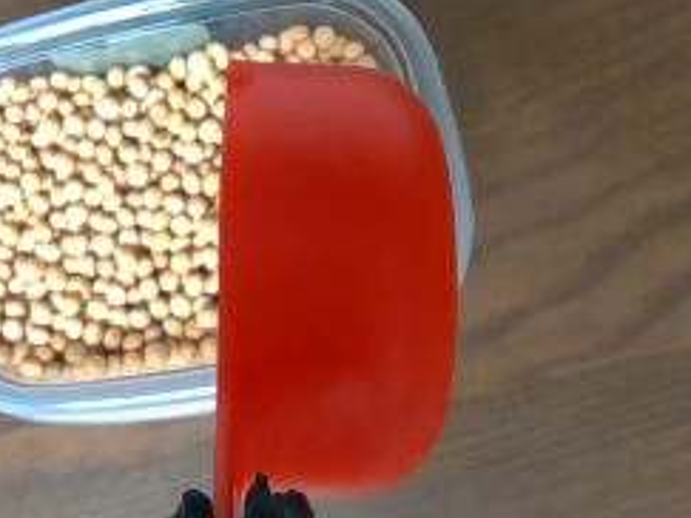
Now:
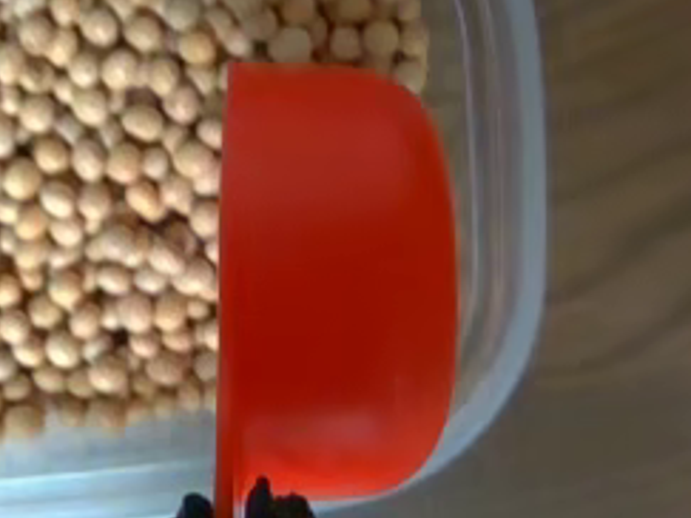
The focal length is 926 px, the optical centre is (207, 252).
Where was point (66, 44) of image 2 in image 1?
[177, 119]
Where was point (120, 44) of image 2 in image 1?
[208, 116]
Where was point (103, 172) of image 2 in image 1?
[201, 189]
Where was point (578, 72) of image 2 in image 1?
[537, 140]
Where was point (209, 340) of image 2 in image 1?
hidden
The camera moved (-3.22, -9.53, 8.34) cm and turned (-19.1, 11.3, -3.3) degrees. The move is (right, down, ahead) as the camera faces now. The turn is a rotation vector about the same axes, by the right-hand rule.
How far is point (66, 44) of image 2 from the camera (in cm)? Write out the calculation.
In image 1: (177, 119)
Lens distortion: small
Corrected for the turn = (177, 119) rotated by (19.1, -11.3, 3.3) degrees = (-7, -243)
Shift in y = -243 − 44 = -287 px
Pixels from centre = -243 − 252 = -495 px
Depth = (focal length × move down − pixels from centre × move ahead) ÷ shift = (926 × (-9.53) − (-495) × 8.34) ÷ (-287) = (-8824.78 − (-4128.3)) ÷ (-287) = -4696.48 ÷ (-287) = 16.4 cm
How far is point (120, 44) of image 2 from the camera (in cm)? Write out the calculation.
In image 1: (208, 116)
Lens distortion: small
Corrected for the turn = (208, 116) rotated by (19.1, -11.3, 3.3) degrees = (29, -242)
Shift in y = -242 − 44 = -286 px
Pixels from centre = -242 − 252 = -494 px
Depth = (focal length × move down − pixels from centre × move ahead) ÷ shift = (926 × (-9.53) − (-494) × 8.34) ÷ (-286) = (-8824.78 − (-4119.96)) ÷ (-286) = -4704.82 ÷ (-286) = 16.5 cm
